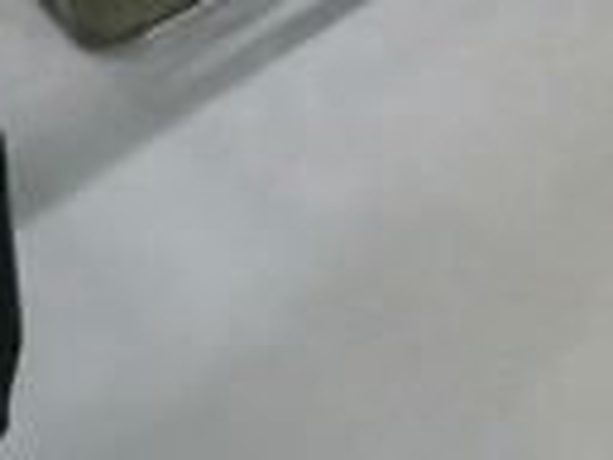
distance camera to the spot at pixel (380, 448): 201 millimeters
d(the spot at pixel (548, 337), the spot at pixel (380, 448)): 43 millimeters
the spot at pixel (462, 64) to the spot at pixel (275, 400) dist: 97 millimeters
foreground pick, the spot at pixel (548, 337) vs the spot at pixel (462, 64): the spot at pixel (548, 337)
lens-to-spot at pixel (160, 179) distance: 227 millimeters
